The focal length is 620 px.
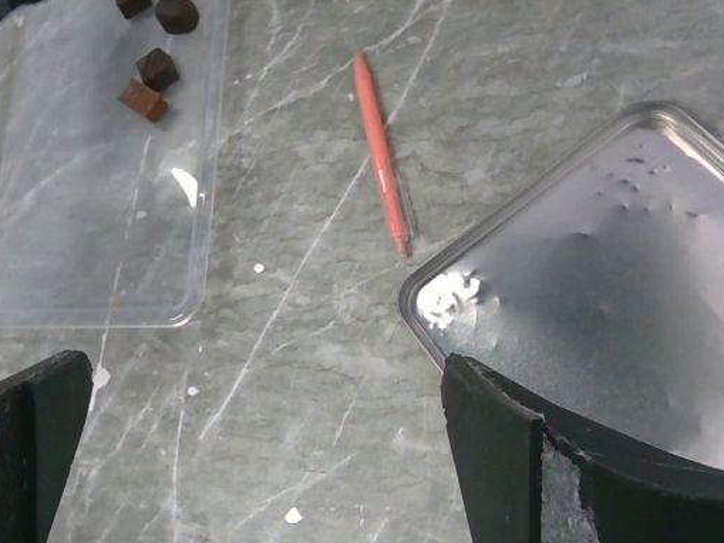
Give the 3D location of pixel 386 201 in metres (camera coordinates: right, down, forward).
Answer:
(0.014, -0.043, 0.388)

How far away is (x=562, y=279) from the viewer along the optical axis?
0.356m

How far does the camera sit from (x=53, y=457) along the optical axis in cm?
11.9

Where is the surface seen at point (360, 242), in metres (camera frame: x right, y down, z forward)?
(-0.002, -0.018, 0.395)

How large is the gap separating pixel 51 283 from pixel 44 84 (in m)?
0.184

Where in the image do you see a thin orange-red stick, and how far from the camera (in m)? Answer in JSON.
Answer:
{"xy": [381, 151], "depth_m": 0.396}

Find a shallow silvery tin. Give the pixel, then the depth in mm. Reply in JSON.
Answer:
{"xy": [669, 279], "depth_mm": 341}

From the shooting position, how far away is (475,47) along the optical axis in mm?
403

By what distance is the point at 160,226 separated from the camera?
0.445 m

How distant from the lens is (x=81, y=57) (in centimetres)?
50.7

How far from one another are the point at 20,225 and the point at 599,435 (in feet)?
1.675

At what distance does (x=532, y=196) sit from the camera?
37.0 centimetres

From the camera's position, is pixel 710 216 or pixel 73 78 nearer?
pixel 710 216

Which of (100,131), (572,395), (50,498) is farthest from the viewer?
(100,131)

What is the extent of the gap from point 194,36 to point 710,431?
42.8 cm

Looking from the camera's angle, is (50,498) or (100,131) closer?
(50,498)

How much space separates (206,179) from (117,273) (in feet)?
0.324

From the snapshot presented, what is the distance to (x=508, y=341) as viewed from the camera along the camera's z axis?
0.356 metres

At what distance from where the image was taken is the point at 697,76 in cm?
36.1
